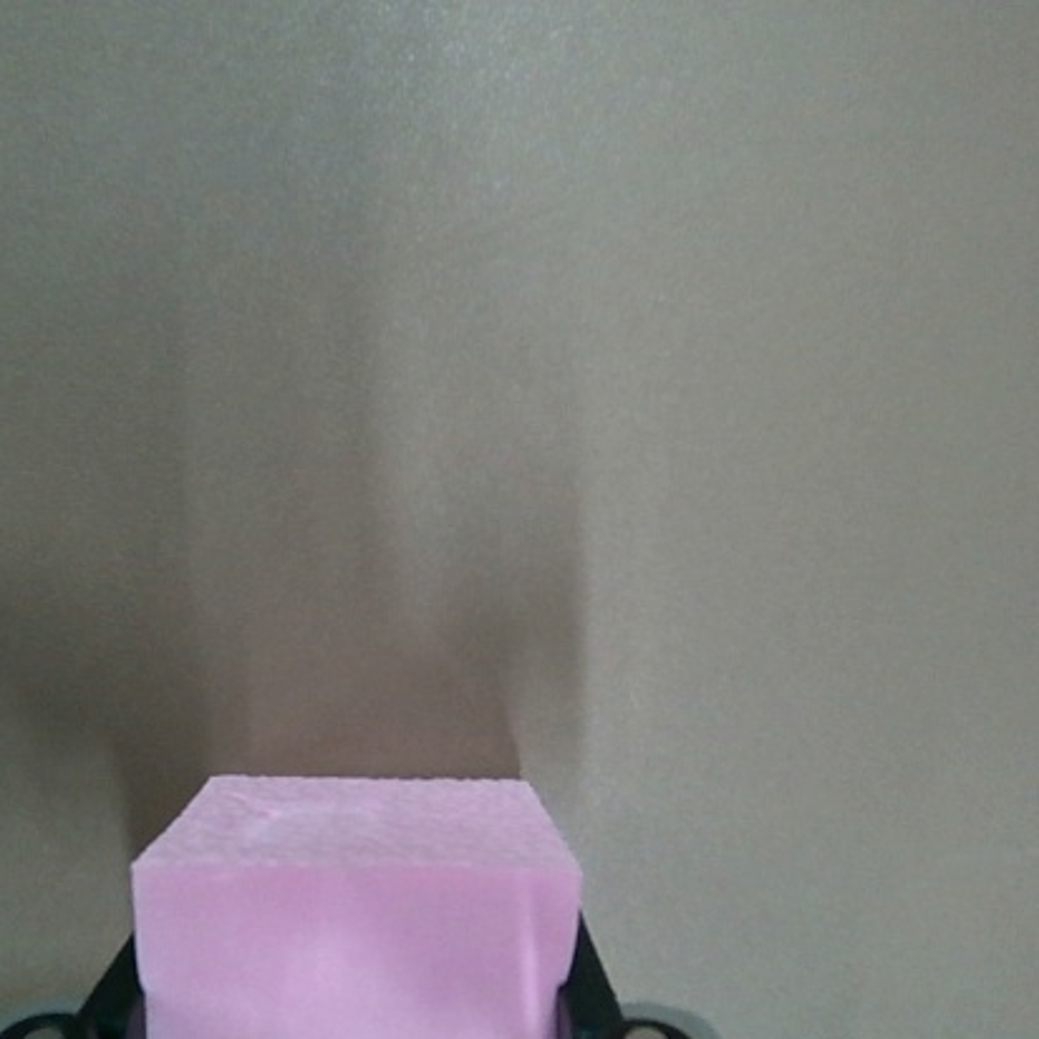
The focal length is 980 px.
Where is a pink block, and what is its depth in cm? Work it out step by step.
Pixel: (354, 939)
Edge pixels: (147, 993), (553, 993)
Span in the image = 553 - 147 = 406 px
Actual span: about 5.3 cm
Distance = focal length * actual span / span in the image = 980 * 5.3 / 406 = 12.8 cm
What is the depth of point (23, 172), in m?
0.163
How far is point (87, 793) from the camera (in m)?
0.178
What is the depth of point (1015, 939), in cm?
20.2
